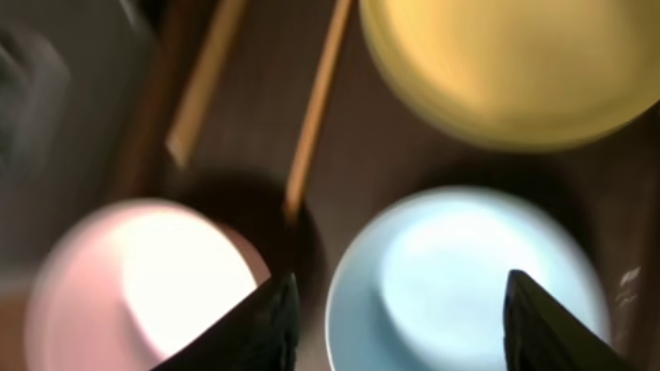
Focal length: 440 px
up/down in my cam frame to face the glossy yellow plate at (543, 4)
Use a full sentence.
For pointing at the glossy yellow plate at (543, 4), the required shift in the wrist image is up.
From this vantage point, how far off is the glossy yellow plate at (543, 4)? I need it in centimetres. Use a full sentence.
The glossy yellow plate at (543, 4) lies at roughly 25.0 cm from the camera.
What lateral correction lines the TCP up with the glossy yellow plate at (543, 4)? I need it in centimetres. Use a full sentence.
The sideways correction needed to align the end effector with the glossy yellow plate at (543, 4) is 8.3 cm to the right.
